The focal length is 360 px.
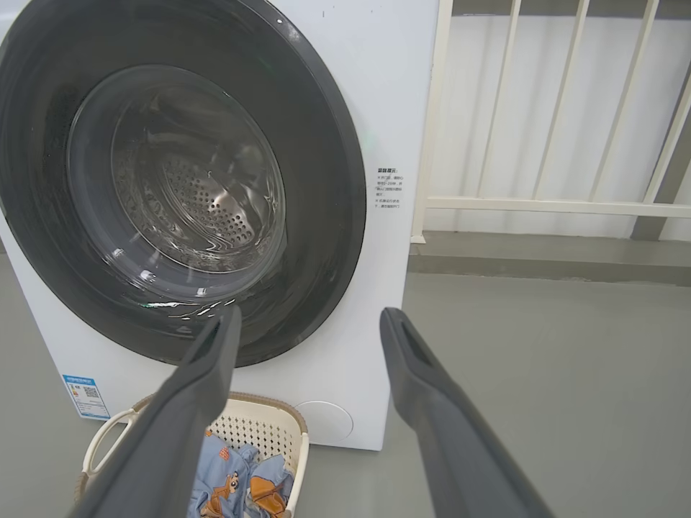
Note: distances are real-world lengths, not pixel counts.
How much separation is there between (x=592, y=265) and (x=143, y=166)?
128.9 centimetres

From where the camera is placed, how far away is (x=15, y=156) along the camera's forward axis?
37.4cm

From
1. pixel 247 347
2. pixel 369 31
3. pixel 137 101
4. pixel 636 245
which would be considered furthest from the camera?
pixel 636 245

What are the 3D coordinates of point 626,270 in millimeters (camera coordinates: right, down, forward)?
(862, 34, 1209)

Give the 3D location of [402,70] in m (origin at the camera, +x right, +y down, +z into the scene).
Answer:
(0.054, -0.184, 0.360)

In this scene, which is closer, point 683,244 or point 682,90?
point 682,90

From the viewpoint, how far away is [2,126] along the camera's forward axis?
0.355 m

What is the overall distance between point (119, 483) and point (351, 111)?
0.376 m

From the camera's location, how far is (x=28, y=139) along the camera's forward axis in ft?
1.215

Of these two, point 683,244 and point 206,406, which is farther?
point 683,244

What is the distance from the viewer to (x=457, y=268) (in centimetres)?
125.0

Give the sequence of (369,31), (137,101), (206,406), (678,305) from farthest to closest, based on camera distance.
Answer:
(678,305) → (137,101) → (369,31) → (206,406)

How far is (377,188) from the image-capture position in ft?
1.346

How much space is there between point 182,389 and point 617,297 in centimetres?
135.5

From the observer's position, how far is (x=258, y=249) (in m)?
0.487

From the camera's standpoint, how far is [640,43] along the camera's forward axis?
1.060m

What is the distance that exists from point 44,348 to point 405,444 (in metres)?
0.864

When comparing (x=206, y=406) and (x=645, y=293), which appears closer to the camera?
(x=206, y=406)

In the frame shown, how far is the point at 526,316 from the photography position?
103.4 centimetres

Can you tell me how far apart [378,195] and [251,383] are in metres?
0.353

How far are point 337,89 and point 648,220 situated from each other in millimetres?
1516

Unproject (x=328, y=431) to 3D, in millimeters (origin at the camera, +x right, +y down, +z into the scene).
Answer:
(-29, 282, 590)

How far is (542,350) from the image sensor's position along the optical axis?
2.978 feet
